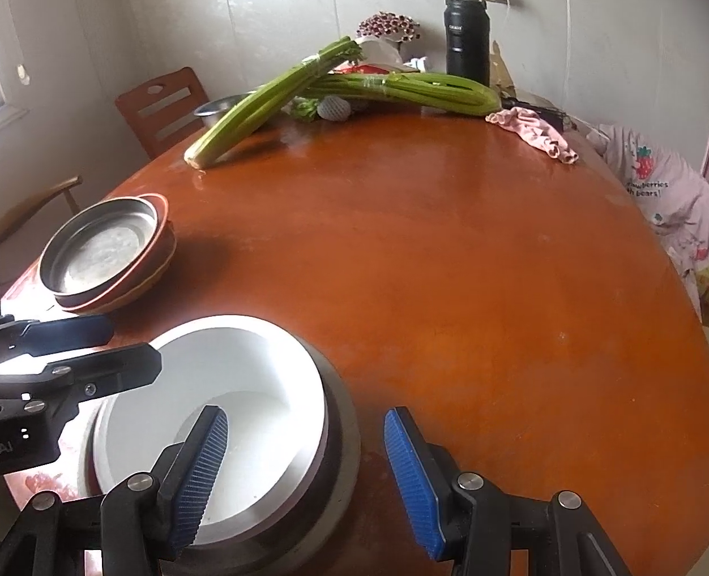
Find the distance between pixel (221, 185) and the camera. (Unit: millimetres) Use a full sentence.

The depth of pixel (221, 185) is 430 millimetres.

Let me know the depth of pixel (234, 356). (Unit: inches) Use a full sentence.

Pixel (234, 356) appears at a camera distance of 6 inches.

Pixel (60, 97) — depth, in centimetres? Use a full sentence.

Looking through the camera, pixel (60, 97) is about 76 centimetres away.

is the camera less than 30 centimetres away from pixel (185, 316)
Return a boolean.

true

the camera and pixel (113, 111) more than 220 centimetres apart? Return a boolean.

false

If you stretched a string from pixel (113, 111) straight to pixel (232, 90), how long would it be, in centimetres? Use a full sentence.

The straight-line distance between pixel (113, 111) and pixel (232, 90) is 50 centimetres.

